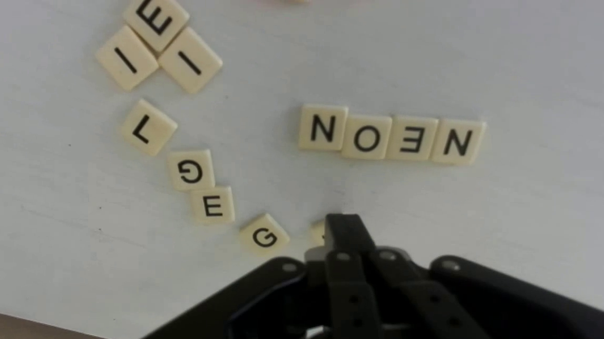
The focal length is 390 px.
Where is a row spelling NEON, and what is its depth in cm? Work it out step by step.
Position in the image: (399, 138)
Opposite edges: (299, 127), (479, 146)
Size in pixels = √((479 − 299)² + (146 − 127)²) = 181 px
Physical size ≈ 7.6 cm
Depth = focal length × physical size ÷ size in pixels = 390 × 7.6 ÷ 181 = 16.4 cm
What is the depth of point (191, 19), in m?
0.145
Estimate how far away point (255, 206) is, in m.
0.184
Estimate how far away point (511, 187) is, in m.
0.175
